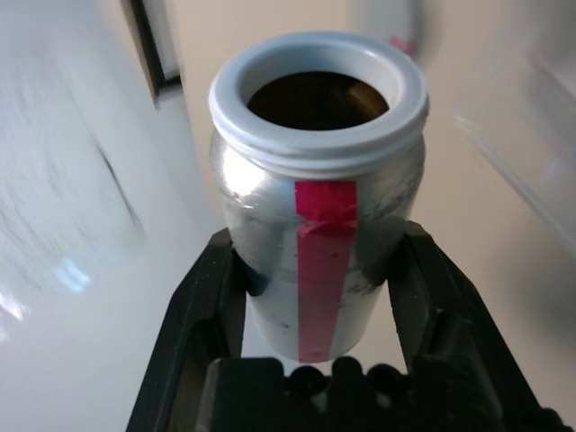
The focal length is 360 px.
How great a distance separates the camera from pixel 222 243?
0.103m

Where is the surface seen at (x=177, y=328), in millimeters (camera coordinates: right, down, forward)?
(-24, 24, 77)

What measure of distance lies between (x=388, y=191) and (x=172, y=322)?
0.179 feet

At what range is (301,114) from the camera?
96mm

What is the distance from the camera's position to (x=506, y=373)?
0.066m

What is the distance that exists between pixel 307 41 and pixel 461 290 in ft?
0.224

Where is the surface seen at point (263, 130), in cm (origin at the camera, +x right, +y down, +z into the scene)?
(-0.5, -1.6, 6.6)

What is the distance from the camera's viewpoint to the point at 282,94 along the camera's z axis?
0.092m

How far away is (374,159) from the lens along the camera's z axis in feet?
0.215

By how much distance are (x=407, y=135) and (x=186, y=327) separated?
2.37 inches

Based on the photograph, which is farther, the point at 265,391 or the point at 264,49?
the point at 264,49

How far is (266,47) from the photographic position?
83 millimetres

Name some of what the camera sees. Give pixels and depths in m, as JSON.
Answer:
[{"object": "bottle", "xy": [318, 189], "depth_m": 0.068}]

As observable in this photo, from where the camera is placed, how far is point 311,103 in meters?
0.094

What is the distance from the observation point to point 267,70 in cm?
8.5

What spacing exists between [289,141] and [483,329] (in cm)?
5.5

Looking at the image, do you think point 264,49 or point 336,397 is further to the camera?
point 264,49
